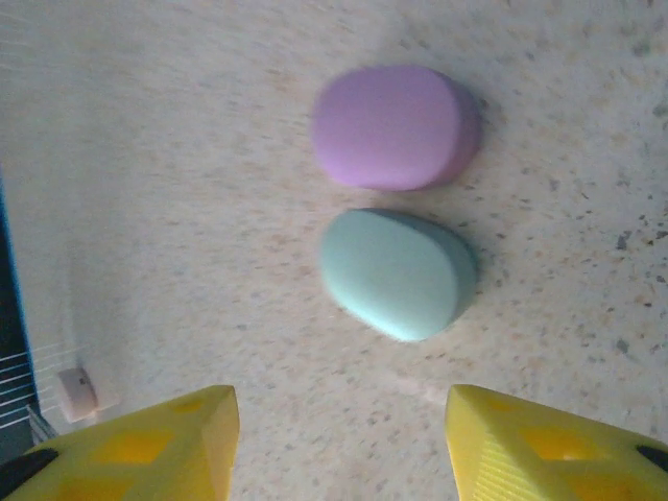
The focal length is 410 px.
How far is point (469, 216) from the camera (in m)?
0.146
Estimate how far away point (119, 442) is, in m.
0.070
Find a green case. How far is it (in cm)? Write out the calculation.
Position in the image: (397, 273)
Edges: (320, 248), (473, 299)
Apparent size = √((473 − 320)² + (299 − 248)²) = 161 px
Physical size ≈ 6.0 cm
Depth = focal length × physical size ÷ apparent size = 410 × 6.0 ÷ 161 = 15.3 cm
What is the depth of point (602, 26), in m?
0.113
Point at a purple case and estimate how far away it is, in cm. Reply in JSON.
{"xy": [396, 127], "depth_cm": 13.1}
